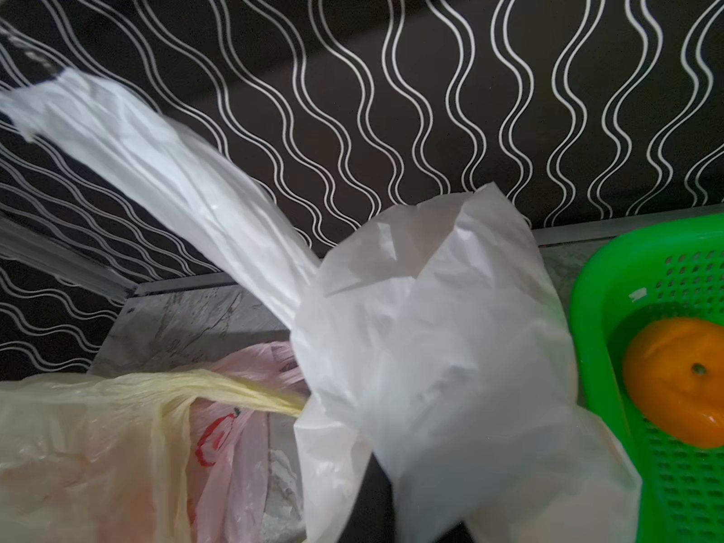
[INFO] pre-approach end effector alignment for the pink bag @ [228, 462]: 7.2 in left / 8.5 in down
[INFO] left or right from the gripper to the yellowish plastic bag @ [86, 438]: left
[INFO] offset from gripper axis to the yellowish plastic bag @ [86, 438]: 12.4 in left / 7.3 in down
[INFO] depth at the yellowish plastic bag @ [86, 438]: 11.7 in
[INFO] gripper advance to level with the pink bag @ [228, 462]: 5.0 in
